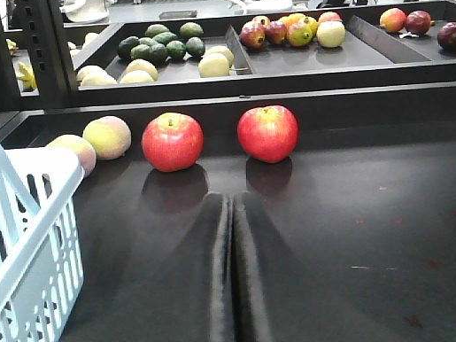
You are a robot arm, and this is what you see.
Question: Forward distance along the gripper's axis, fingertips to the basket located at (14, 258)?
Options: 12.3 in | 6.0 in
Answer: 6.0 in

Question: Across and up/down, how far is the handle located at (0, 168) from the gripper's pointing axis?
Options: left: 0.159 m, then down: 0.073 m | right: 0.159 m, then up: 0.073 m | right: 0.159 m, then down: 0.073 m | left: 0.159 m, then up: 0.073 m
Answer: left: 0.159 m, then down: 0.073 m

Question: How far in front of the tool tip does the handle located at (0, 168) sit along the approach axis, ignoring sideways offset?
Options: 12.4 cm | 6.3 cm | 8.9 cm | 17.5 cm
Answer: 17.5 cm

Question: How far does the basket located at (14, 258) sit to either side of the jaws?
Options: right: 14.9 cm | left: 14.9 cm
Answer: left: 14.9 cm

